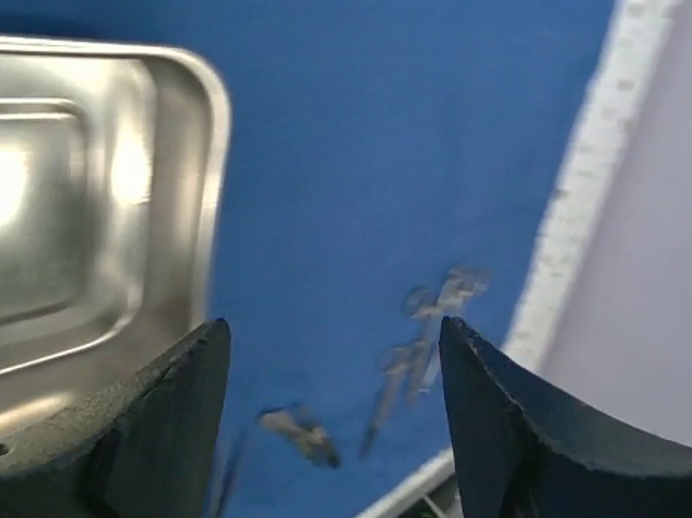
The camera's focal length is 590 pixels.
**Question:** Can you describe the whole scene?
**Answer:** A shiny metal tray sits at the left on a blue surface, with several blurry metal tools lying toward the bottom. A white strip with small evenly spaced marks runs along the right side of the blue area, with a plain pale surface beyond it. Two dark gripper fingers poke in from the bottom corners.

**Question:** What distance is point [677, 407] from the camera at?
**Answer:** 0.772 metres

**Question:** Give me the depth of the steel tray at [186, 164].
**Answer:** 0.249 metres

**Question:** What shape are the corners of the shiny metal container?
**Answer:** Rounded

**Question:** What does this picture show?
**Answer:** A gripper's two dark fingers reach over a blue surface that holds a shiny metal tray and several small metal tools.

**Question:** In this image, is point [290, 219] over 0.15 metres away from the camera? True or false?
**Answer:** true

